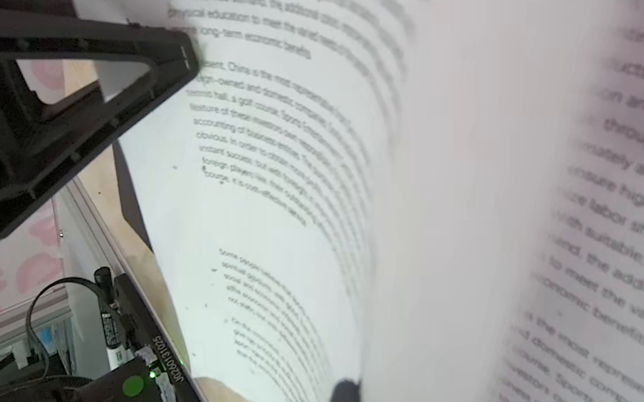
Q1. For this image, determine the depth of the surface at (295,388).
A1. 24.1 centimeters.

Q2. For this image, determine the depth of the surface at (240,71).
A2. 17.0 centimeters.

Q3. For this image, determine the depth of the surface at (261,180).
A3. 18.9 centimeters.

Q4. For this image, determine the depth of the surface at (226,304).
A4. 25.1 centimeters.

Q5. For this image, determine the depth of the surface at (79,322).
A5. 69.7 centimeters.

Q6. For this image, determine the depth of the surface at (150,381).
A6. 41.9 centimeters.

